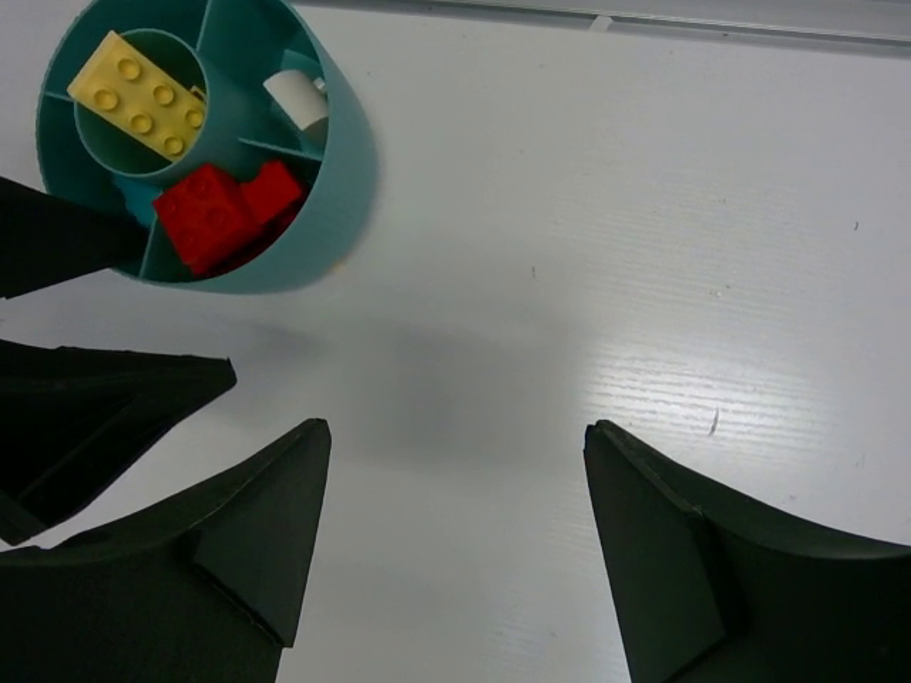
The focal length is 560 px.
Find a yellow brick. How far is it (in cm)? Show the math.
Position in the image: (118, 84)
Endpoints: (120, 128), (163, 71)
Apparent span = √((163 − 120)² + (128 − 71)²) = 71 px
Actual span ≈ 3.1 cm
Depth = focal length × actual span ÷ apparent span = 560 × 3.1 ÷ 71 = 24.5 cm
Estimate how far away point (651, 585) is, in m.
0.099
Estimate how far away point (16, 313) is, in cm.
37.2
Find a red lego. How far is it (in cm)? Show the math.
Position in the image: (209, 224)
Endpoints: (170, 241), (242, 194)
Apparent span = √((242 − 170)² + (241 − 194)²) = 86 px
Actual span ≈ 3.7 cm
Depth = focal length × actual span ÷ apparent span = 560 × 3.7 ÷ 86 = 24.1 cm
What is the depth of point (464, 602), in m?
0.331
